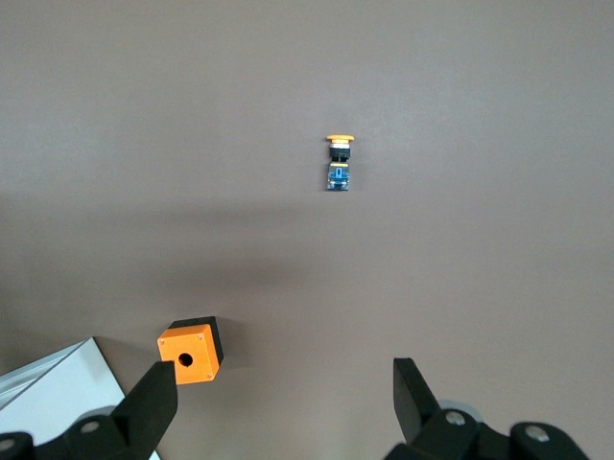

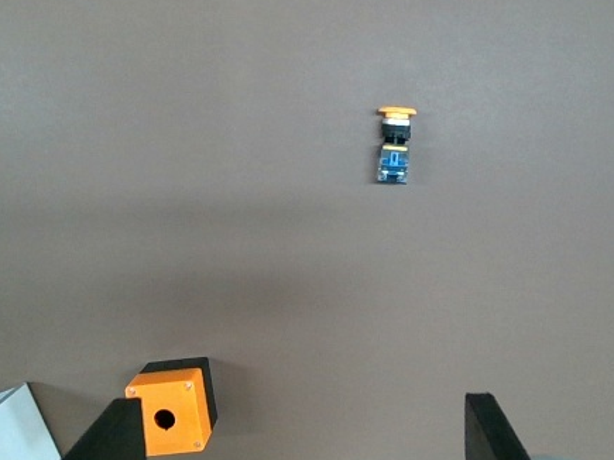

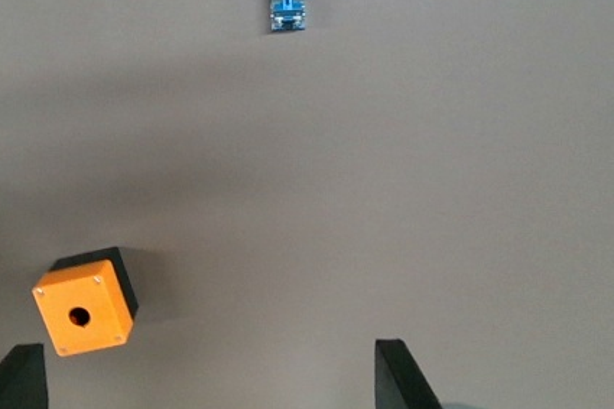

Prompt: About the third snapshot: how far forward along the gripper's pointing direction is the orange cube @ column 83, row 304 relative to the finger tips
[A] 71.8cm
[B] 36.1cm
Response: B

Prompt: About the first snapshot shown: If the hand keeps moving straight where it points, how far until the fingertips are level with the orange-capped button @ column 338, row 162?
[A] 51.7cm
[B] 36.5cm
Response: B

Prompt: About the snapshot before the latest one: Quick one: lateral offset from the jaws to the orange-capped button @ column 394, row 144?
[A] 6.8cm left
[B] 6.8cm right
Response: B

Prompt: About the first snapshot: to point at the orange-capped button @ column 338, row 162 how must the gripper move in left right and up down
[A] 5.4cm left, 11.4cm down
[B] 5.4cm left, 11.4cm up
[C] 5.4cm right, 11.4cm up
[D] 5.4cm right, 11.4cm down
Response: C

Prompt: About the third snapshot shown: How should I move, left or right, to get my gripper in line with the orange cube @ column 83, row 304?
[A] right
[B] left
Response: B

